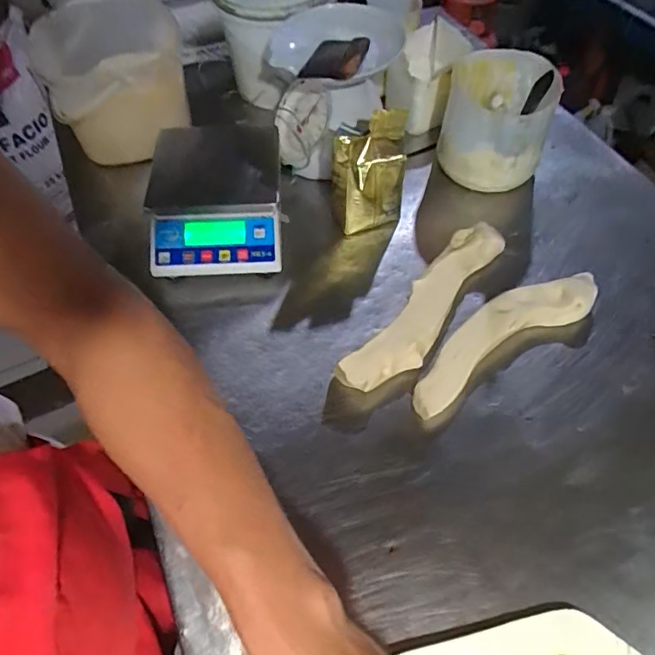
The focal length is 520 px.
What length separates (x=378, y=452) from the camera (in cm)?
59.2

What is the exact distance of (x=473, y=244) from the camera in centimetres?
71.0

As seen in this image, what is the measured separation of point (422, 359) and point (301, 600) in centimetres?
39.4

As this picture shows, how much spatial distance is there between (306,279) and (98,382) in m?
0.455

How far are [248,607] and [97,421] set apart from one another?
0.140 m

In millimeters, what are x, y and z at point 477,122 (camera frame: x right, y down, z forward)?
(205, -280, 710)

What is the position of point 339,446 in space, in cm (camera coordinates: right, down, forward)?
(1.3, 13.7, 59.9)

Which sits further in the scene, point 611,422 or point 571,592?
point 611,422

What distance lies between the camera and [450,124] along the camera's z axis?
0.803 meters

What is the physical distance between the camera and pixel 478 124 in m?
0.709

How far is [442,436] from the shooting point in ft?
1.959

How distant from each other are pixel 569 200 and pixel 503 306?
0.261 metres

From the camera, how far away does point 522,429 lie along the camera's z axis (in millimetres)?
593

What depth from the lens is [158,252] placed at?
697 millimetres

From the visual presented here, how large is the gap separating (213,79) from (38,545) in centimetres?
93.7

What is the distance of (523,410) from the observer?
0.609 meters

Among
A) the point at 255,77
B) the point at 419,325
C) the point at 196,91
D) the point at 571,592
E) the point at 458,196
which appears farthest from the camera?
the point at 196,91

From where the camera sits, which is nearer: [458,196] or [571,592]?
[571,592]

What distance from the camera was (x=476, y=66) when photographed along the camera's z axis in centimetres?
82.3

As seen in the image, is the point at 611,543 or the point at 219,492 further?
the point at 611,543

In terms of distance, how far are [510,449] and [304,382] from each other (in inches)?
9.86

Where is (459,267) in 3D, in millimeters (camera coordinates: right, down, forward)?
(183, -83, 720)

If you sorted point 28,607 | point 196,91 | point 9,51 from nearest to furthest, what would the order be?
point 28,607 < point 196,91 < point 9,51
